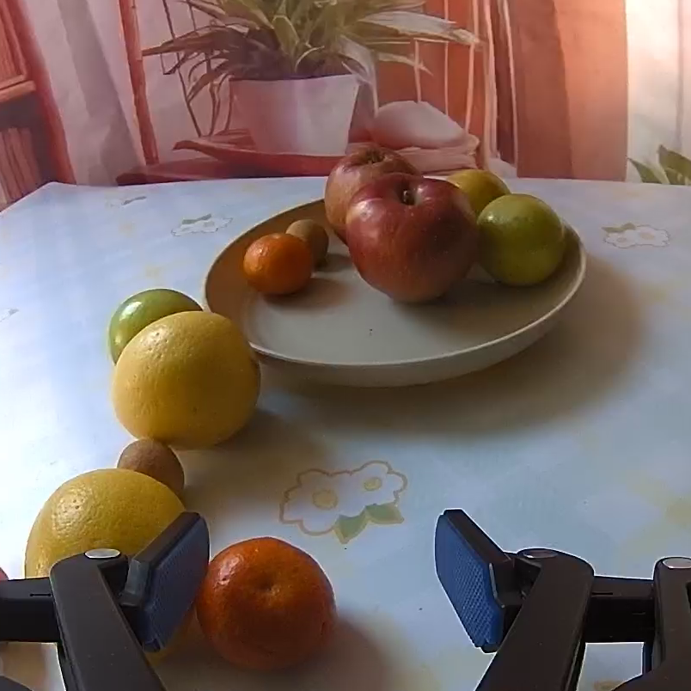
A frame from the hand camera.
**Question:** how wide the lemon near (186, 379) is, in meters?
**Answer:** 0.058

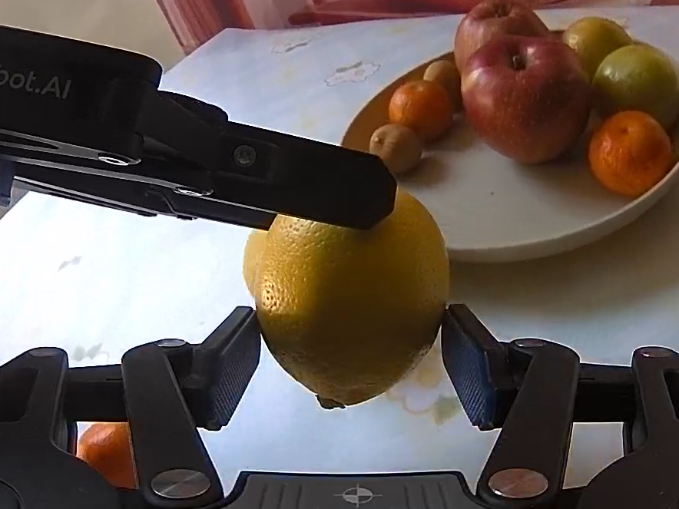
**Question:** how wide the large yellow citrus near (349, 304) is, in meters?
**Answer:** 0.045

